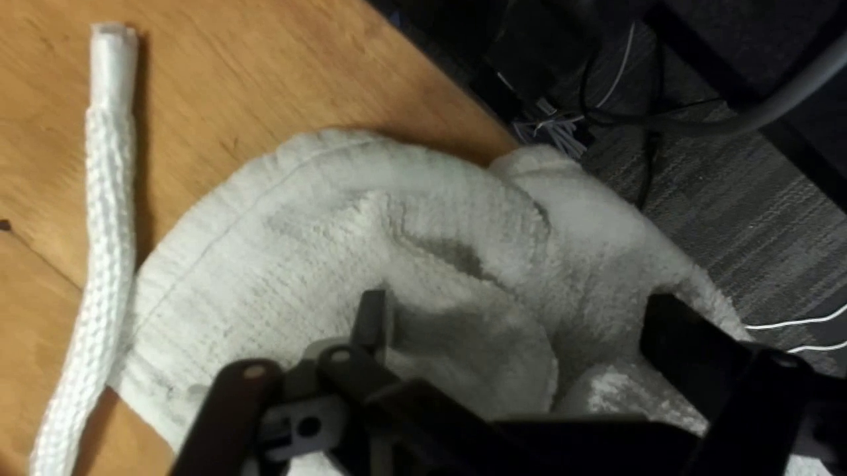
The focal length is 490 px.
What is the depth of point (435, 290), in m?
0.153
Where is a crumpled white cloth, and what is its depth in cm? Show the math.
Location: (265, 251)
Edges: (136, 292), (707, 274)
Size in the image = √((707 − 136)² + (292 − 274)²) = 571 px
Real size ≈ 19.3 cm
Depth = focal length × real size ÷ size in the image = 490 × 19.3 ÷ 571 = 16.6 cm
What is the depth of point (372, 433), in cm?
9.5
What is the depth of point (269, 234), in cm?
16.2
